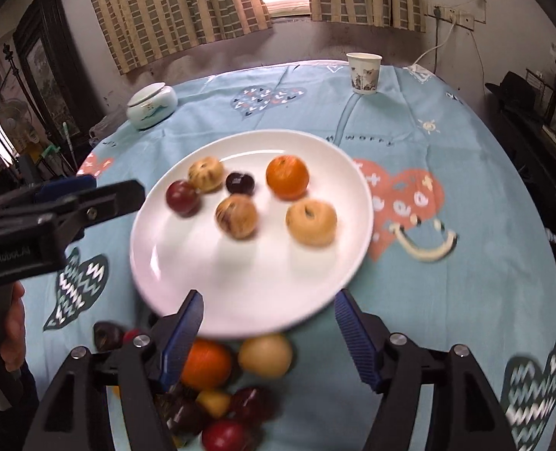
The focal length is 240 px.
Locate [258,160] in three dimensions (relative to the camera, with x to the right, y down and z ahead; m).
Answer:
(-0.025, -0.085, 0.296)

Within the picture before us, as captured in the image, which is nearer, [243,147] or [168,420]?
[168,420]

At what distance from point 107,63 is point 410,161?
5.548 feet

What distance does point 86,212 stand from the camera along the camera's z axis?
0.082 m

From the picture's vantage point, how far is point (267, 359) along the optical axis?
5.66 inches

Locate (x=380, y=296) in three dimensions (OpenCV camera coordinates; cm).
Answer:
(8.9, 6.1, 18.4)

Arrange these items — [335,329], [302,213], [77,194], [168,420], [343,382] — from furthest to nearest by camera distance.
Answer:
[302,213], [335,329], [343,382], [168,420], [77,194]

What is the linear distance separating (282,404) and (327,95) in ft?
1.604

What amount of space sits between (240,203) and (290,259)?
2.74 inches

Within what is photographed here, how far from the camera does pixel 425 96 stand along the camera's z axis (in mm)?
364

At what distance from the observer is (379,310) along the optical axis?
17.7 cm

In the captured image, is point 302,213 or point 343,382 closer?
point 343,382

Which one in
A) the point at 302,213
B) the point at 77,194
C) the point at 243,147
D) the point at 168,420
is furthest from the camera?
the point at 243,147

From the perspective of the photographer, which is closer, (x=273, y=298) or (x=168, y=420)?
(x=168, y=420)

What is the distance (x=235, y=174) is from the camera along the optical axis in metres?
0.257

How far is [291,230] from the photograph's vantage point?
20.6cm

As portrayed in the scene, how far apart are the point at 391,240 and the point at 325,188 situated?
0.295 feet

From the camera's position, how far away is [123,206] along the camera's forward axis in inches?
4.16

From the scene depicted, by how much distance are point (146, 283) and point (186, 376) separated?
0.098m

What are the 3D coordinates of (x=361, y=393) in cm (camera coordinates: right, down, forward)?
(6.6, 12.8, 13.9)

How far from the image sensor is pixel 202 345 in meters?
0.154

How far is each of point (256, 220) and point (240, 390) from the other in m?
0.152

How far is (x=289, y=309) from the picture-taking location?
6.87 inches
